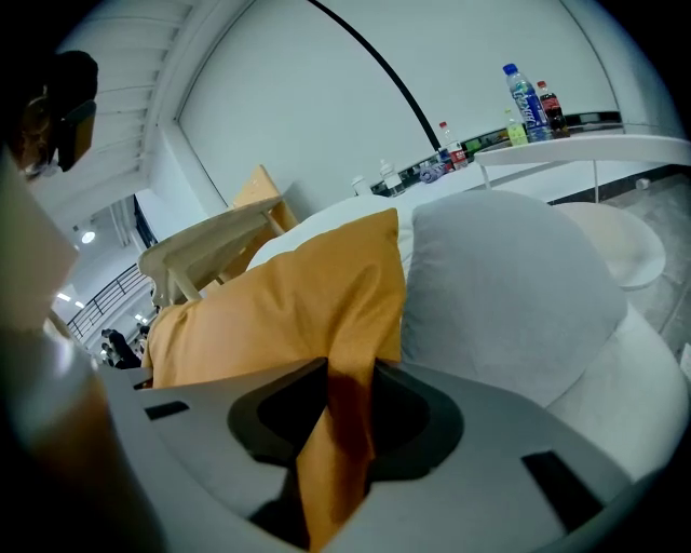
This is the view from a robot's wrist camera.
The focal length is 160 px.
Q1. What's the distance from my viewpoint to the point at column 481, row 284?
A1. About 4.4 inches

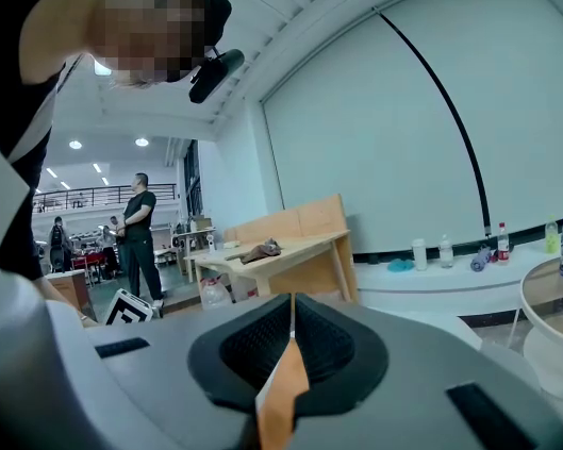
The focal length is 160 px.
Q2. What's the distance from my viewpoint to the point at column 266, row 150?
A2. About 72.6 inches

